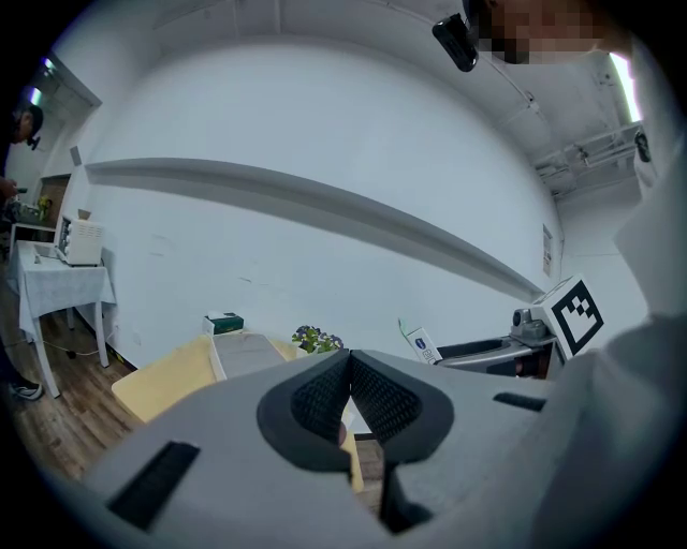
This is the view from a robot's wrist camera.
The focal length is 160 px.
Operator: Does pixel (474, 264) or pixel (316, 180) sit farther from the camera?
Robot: Pixel (474, 264)
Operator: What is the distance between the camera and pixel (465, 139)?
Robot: 0.731 meters
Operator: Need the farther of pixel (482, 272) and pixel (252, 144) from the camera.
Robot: Pixel (482, 272)
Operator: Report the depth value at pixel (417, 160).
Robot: 0.677 meters
